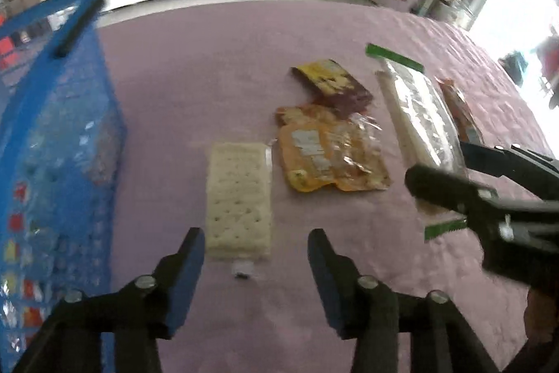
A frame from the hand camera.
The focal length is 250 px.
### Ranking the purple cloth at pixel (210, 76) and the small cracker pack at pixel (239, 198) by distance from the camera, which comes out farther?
I'd go with the purple cloth.

